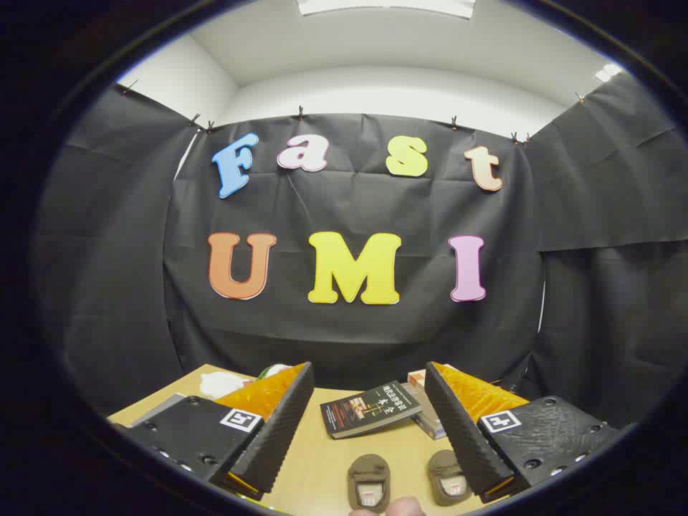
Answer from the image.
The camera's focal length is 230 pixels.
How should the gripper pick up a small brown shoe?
Gently, by its side or rim.
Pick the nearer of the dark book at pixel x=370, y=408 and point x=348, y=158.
The dark book at pixel x=370, y=408
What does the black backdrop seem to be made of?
Fabric or cloth-like sheeting.
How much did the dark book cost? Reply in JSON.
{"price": null, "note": "can't tell from the photo"}
